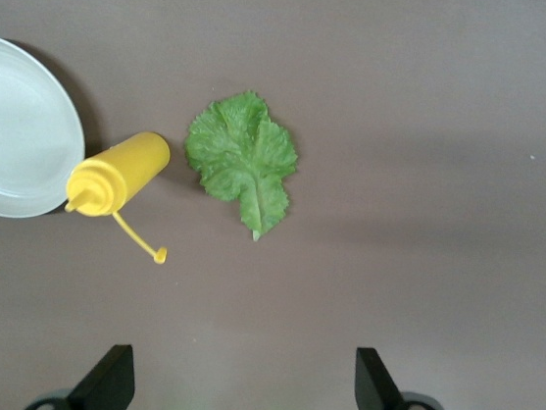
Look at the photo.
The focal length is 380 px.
lettuce leaf position in the image ... (244,158)
the point at (475,395)/the point at (269,219) farther from lens ... The point at (475,395)
